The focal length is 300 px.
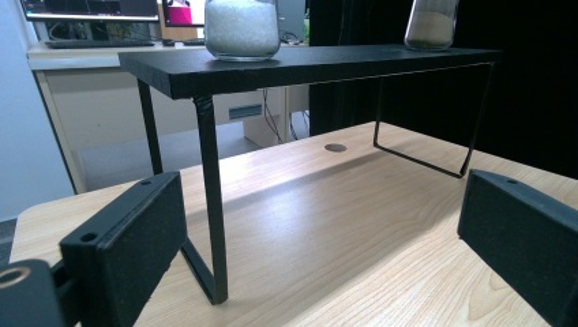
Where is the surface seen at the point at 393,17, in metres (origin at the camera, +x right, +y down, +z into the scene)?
(0.478, -0.676, 1.354)

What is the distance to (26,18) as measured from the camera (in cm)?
150.7

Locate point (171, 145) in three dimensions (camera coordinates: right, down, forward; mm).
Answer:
(-1025, -163, 2564)

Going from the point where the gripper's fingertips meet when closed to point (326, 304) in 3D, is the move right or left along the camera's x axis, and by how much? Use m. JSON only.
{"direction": "right", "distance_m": 0.030}

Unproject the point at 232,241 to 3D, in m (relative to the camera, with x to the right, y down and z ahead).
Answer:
(-0.079, 0.108, 0.411)

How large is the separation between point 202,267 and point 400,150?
0.563 metres

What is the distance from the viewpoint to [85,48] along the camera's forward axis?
4.778 feet

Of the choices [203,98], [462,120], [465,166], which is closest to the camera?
[203,98]

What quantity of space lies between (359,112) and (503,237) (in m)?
1.684

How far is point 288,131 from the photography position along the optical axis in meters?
2.173

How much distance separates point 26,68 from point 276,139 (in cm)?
139.5

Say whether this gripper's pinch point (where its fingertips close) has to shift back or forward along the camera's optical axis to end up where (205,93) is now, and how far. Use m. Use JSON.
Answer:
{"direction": "forward", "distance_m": 0.096}

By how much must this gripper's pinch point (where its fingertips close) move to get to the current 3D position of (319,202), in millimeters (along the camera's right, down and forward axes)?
(43, 59, 401)

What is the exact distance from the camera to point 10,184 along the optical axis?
52.75 inches

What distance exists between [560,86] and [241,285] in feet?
3.616

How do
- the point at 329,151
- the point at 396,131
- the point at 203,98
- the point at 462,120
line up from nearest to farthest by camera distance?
the point at 203,98 → the point at 329,151 → the point at 396,131 → the point at 462,120

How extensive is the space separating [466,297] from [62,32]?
8.049 ft

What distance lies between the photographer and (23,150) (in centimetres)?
132.5

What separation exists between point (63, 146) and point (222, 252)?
1.553m

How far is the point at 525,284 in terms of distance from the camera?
7.4 centimetres

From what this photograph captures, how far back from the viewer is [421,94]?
4.205 ft

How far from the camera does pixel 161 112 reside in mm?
1633

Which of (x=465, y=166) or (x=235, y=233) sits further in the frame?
(x=465, y=166)

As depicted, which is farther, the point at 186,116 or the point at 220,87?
the point at 186,116

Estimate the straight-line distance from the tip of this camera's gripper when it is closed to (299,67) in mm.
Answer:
170

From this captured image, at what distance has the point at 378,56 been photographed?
14.02 inches

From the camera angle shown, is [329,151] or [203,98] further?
[329,151]
